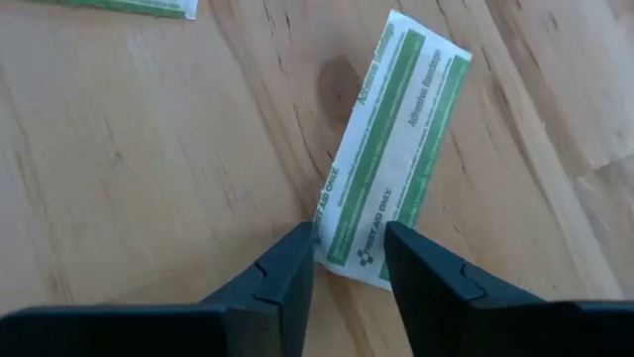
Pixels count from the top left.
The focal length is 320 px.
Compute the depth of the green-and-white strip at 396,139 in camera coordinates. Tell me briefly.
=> About 102 mm.
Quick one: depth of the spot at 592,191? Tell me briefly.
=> I'd say 106 mm.
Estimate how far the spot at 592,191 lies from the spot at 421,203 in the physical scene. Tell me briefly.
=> Approximately 59 mm.
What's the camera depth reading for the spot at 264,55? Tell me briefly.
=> Maybe 102 mm.
